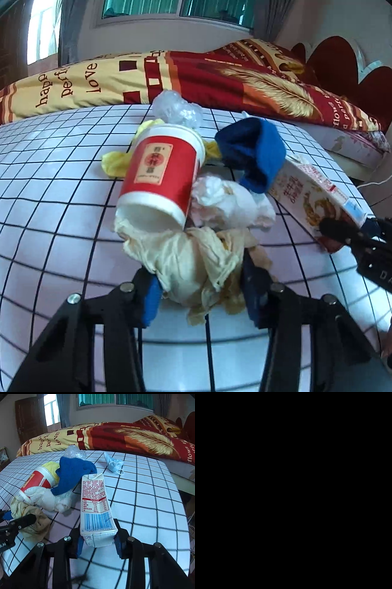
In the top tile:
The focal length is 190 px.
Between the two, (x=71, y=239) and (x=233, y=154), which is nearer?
(x=71, y=239)

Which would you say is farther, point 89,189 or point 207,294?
point 89,189

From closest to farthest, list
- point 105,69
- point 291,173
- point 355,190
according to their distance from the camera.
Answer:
point 291,173 < point 355,190 < point 105,69

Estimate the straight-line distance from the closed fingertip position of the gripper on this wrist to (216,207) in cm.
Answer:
3.5

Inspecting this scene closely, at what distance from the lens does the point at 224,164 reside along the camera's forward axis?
0.232 meters

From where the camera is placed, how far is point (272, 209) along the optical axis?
6.32 inches

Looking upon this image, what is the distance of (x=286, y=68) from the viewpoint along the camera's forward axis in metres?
0.926

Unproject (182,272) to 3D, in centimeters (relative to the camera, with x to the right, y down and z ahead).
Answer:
(-0.7, 4.0, 9.0)

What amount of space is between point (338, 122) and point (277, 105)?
27.6 cm

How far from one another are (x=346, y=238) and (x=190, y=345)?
0.478 feet

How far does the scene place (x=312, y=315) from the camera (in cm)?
5.5

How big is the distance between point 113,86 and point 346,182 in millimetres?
556

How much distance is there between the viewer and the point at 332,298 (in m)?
0.057

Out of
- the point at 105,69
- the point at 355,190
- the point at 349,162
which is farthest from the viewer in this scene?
the point at 349,162

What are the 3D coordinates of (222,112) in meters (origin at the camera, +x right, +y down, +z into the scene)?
(0.060, -0.190, 0.386)

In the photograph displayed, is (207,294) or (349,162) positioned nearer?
(207,294)

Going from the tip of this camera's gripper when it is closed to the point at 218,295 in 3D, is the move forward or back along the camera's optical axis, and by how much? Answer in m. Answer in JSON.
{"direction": "back", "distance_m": 0.035}

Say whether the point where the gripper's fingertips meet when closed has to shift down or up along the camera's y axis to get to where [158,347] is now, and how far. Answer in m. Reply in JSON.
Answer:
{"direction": "down", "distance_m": 0.055}

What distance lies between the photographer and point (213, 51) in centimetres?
126.2

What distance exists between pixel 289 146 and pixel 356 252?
0.260 m

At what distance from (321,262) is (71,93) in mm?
607

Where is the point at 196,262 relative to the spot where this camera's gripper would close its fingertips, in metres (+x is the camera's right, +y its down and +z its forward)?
(-0.004, -0.006, -0.035)

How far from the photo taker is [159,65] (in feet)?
1.196

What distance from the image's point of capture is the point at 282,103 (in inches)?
16.49

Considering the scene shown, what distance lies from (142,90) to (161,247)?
1.366 ft

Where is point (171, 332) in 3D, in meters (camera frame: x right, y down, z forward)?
(-0.017, 0.090, 0.096)

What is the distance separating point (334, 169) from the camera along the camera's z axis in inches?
11.25
